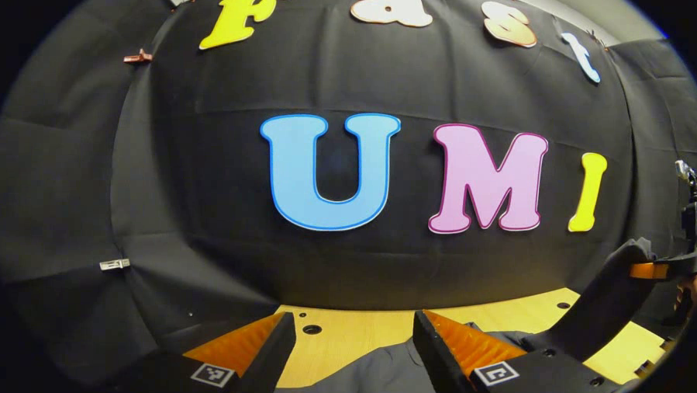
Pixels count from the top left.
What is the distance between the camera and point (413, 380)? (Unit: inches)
14.5 inches.
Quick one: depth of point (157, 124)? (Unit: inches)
21.9 inches.
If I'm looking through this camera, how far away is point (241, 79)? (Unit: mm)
542 millimetres.
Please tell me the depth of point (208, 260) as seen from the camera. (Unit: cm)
64.7 centimetres.
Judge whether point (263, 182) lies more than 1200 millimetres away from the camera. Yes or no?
No.
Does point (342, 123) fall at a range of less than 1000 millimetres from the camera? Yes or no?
Yes.
